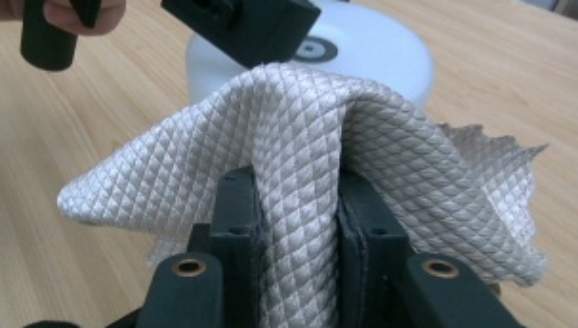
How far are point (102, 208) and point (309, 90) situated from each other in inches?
2.41

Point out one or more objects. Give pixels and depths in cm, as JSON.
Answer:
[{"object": "cloth", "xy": [309, 138], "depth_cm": 8.4}, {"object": "container", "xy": [384, 52], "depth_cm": 13.9}]

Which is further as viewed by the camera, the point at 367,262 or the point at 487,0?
the point at 487,0

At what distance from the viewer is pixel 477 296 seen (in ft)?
0.206

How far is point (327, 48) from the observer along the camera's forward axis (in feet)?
0.459

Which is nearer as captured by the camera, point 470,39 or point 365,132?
point 365,132

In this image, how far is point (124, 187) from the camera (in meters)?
0.101

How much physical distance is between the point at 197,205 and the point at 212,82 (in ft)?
0.110

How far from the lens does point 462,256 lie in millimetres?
100

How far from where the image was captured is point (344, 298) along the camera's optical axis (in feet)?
0.266

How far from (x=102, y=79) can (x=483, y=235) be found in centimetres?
31.9

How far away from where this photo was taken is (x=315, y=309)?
0.079 meters

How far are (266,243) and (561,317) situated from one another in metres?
0.192

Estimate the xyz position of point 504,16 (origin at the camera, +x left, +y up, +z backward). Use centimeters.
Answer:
(-22.5, 15.5, -45.8)

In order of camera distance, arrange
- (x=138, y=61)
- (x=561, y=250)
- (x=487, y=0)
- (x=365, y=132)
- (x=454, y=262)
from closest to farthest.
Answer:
(x=454, y=262) < (x=365, y=132) < (x=561, y=250) < (x=138, y=61) < (x=487, y=0)

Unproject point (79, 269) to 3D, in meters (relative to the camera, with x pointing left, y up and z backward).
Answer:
(0.109, -0.055, -0.206)

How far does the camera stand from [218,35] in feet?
0.368

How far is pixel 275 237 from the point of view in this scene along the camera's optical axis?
0.083 meters
